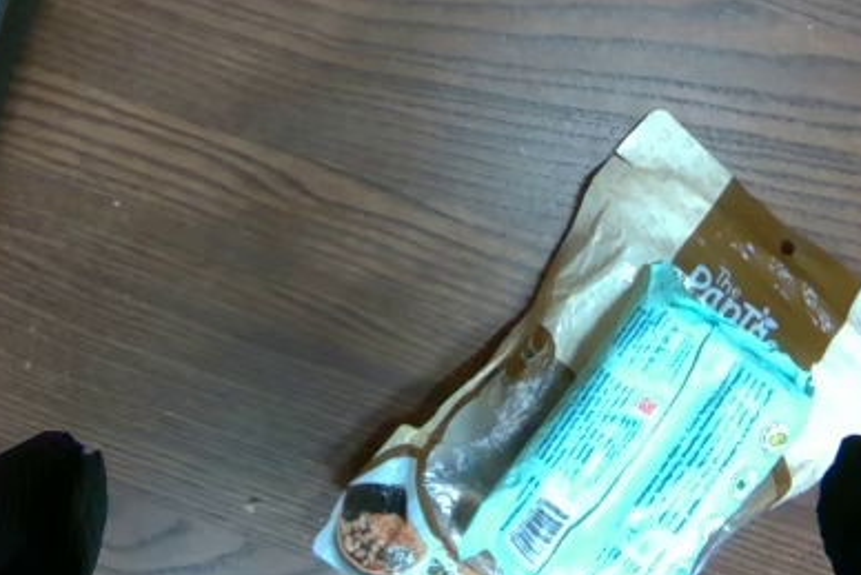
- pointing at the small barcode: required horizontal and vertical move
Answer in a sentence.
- In the wrist camera view, aligning the jaws with the small barcode takes a move of 1.4in right and 5.5in down.
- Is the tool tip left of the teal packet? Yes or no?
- Yes.
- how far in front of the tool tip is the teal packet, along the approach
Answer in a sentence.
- Projected onto the approach axis, the distance from the fingertips to the teal packet comes to 4.8in.
